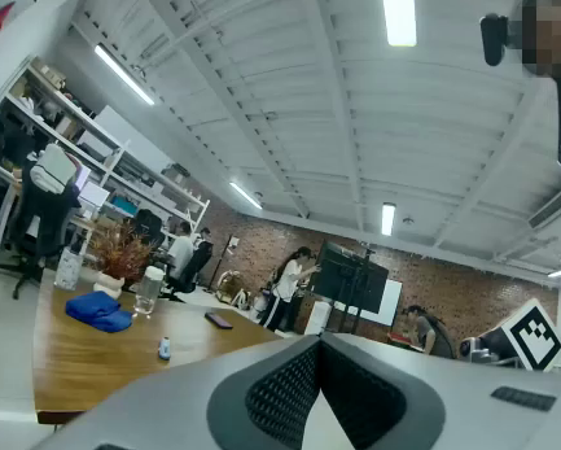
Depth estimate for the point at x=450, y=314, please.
109.9 inches
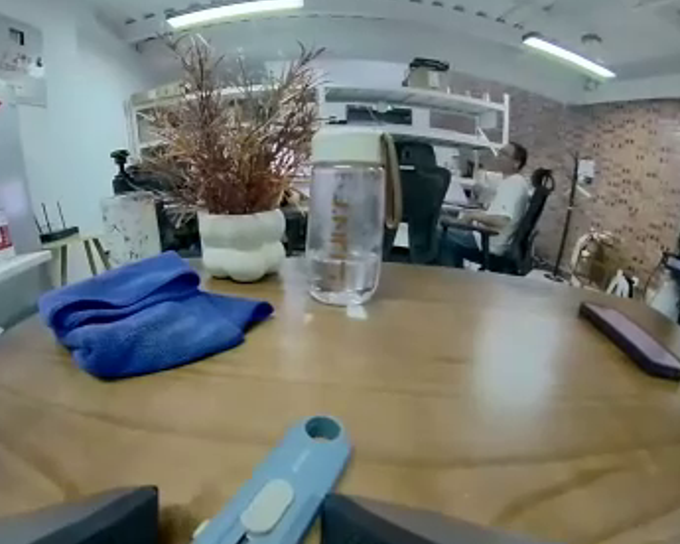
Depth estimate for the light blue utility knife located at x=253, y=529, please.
2.6 inches
